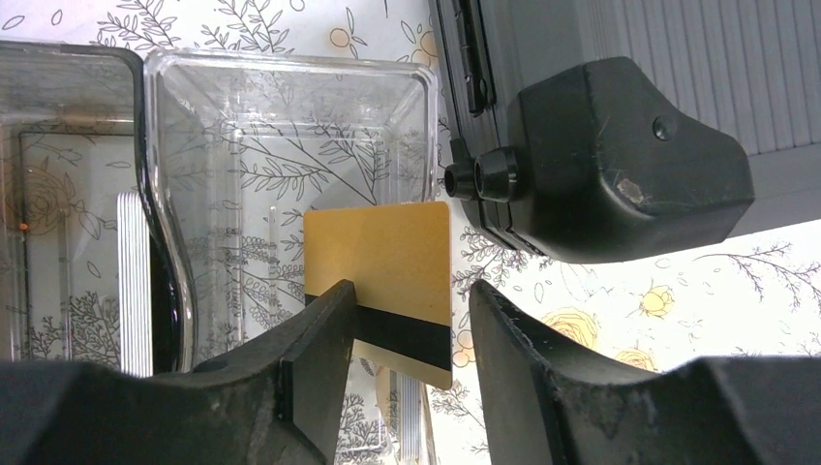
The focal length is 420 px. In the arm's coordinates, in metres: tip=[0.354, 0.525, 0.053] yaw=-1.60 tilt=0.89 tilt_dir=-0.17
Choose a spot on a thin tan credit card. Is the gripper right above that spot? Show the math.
Thin tan credit card: at (378, 246)
Where the gripper would land: (412, 288)
Offset right in the picture ≈ -0.013 m
Offset up in the picture ≈ 0.016 m
Picture right, in the arm's axes = (cos(yaw), sin(yaw)) = (cos(-1.60), sin(-1.60)) = (-0.029, -1.000)
Picture up, in the arm's axes = (-sin(yaw), cos(yaw)) = (1.000, -0.029)
Move = offset right * picture right + offset up * picture up = -0.013 * (-0.029, -1.000) + 0.016 * (1.000, -0.029) = (0.016, 0.013) m
Target = tip + move = (0.354, 0.525) + (0.016, 0.013) = (0.370, 0.538) m
Distance to move = sqrt(0.016^2 + 0.013^2) = 0.021 m
Lined up (within 0.02 m)? 0.021 >= 0.02, so no
